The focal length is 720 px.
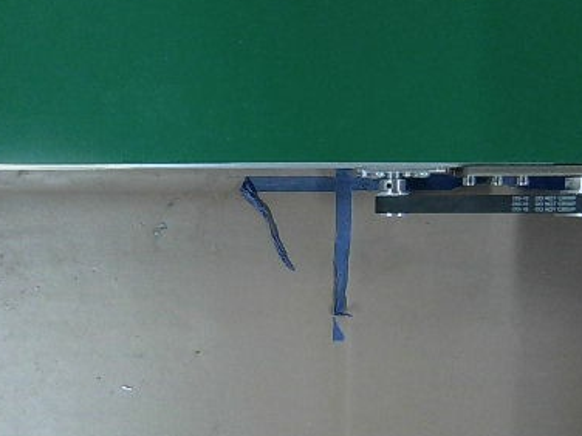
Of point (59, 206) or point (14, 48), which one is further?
point (59, 206)

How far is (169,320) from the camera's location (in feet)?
1.52

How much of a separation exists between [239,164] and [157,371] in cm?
15.9

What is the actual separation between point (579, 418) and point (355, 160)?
0.23 m

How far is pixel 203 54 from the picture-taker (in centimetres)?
39.1

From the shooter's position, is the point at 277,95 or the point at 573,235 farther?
the point at 573,235

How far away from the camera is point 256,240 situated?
1.516ft

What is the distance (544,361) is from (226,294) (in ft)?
0.69

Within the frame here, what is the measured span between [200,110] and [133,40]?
51mm

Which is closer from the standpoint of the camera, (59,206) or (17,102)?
(17,102)

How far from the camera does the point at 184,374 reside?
0.46m

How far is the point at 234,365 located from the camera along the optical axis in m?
0.46

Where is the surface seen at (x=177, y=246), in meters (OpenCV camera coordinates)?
(-0.073, 0.018, 0.462)

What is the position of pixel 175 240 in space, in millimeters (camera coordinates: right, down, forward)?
(-74, 14, 462)

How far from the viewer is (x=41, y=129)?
1.277 feet

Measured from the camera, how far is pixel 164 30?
1.282 ft

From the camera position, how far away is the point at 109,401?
463 millimetres

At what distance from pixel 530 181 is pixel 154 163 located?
207 mm

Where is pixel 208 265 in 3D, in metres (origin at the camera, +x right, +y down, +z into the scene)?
(-0.053, 0.030, 0.462)

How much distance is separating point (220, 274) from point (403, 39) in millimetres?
181

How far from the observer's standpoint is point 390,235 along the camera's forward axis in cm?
46.3
